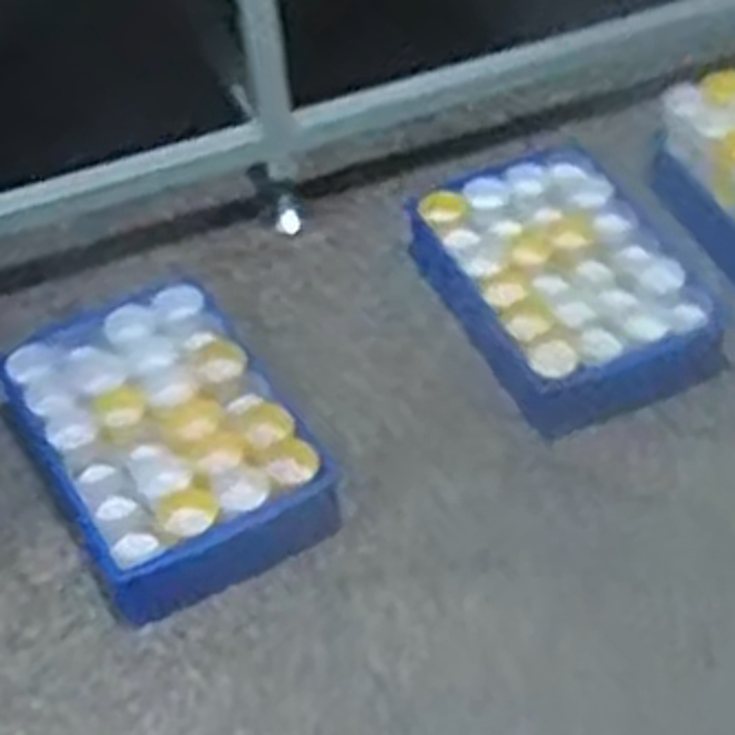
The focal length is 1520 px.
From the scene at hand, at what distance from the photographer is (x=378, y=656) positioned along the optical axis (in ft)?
5.329

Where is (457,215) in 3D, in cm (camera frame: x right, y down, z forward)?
(11.5, -19.2, 192.1)

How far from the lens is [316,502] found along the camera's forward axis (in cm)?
169.4

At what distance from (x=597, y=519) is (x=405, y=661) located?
0.894 ft

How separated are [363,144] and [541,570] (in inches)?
27.07

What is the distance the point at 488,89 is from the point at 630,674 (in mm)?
852

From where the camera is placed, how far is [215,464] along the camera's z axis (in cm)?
170.9

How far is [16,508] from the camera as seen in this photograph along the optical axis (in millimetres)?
1870

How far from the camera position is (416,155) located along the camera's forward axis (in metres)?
2.121

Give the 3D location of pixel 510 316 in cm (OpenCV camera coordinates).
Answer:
(17.2, -6.1, 181.7)

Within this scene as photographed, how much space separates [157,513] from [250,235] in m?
0.546

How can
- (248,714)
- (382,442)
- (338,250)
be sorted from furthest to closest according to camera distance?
1. (338,250)
2. (382,442)
3. (248,714)

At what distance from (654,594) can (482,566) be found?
0.196m

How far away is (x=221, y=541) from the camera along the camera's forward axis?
5.421ft

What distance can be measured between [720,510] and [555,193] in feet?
1.593

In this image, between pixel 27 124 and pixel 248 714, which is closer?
pixel 248 714

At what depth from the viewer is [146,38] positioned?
1845 mm

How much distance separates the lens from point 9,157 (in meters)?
1.893

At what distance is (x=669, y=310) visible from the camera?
1.778 metres

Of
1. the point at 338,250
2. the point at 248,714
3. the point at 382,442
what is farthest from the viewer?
the point at 338,250

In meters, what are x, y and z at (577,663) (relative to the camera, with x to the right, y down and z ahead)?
(0.220, 0.311, 1.581)

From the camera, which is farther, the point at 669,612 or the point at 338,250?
the point at 338,250

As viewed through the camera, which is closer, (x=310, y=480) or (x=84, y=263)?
(x=310, y=480)
